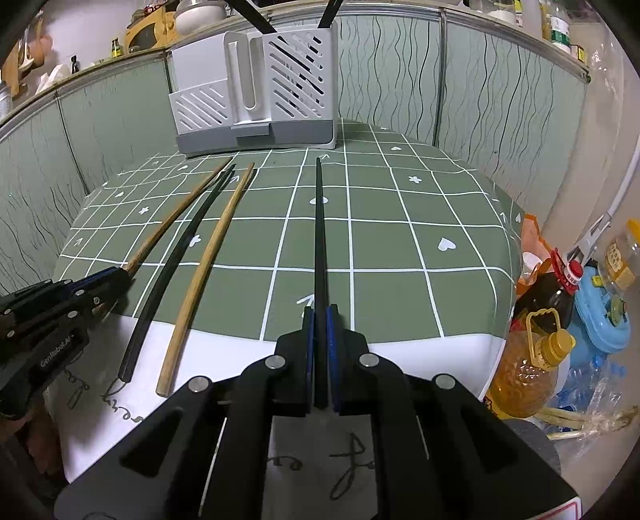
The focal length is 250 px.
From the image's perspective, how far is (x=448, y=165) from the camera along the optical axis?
263 mm

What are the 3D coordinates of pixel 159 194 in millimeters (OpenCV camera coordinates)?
(-188, -74, 243)

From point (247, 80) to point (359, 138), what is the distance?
183 mm

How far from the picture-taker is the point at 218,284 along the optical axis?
147mm

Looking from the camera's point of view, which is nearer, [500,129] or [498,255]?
[498,255]

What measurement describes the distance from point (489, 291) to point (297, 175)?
20.4 centimetres

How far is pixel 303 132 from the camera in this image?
11.27 inches

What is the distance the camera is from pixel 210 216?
19.9 centimetres

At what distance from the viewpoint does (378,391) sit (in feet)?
0.213

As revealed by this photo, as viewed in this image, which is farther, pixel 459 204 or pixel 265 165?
pixel 265 165

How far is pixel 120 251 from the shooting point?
0.578ft

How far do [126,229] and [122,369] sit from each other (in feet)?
0.535

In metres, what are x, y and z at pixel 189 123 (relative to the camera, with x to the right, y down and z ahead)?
(-0.187, -0.193, 0.286)

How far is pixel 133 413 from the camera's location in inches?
3.22

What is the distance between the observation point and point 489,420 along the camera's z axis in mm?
46

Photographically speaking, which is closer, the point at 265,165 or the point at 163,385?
the point at 163,385

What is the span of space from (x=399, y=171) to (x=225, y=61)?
259 mm
